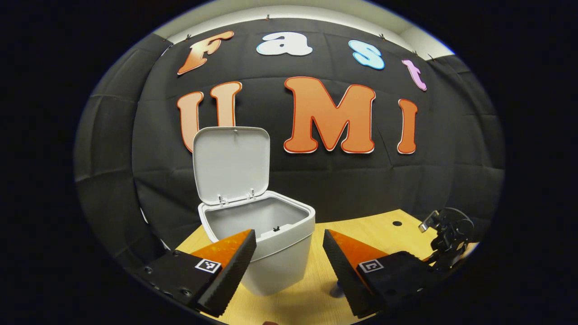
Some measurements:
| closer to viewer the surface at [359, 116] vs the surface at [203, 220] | the surface at [203, 220] |
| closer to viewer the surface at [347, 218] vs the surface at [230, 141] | the surface at [230, 141] |
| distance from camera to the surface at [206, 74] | 44.6 centimeters |
